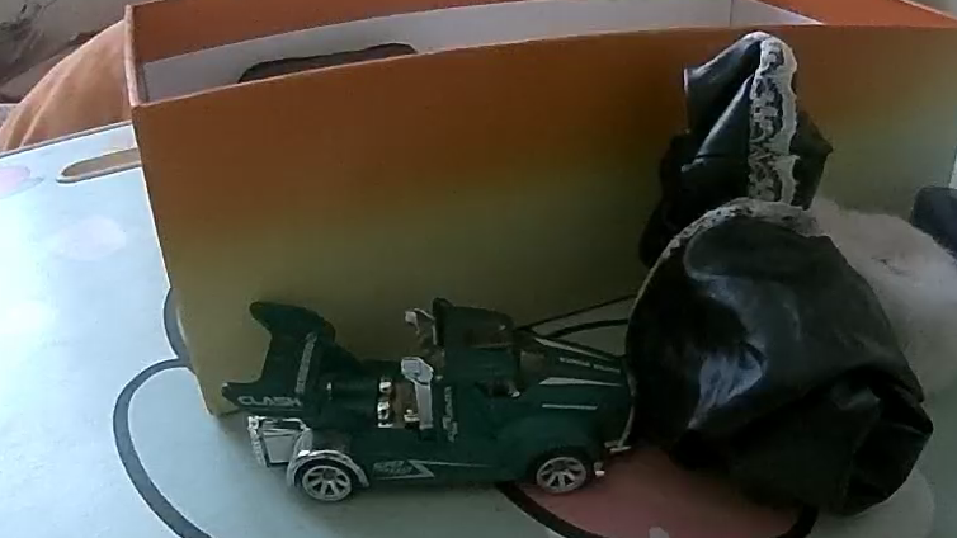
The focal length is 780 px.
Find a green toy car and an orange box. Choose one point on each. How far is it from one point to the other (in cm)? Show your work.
Green toy car: pixel (489, 401), depth ~ 13.3 cm
Orange box: pixel (481, 160), depth ~ 14.3 cm
Gap in the image plane ~ 4.5 cm
Depth gap = 14.3 - 13.3 = 1.0 cm
Total distance = sqrt(gap in the image plane**2 + depth gap**2) = sqrt(4.5**2 + 1.0**2) = 4.6 cm
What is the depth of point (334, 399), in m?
0.134
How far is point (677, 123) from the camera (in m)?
0.156
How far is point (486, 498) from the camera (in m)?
0.141
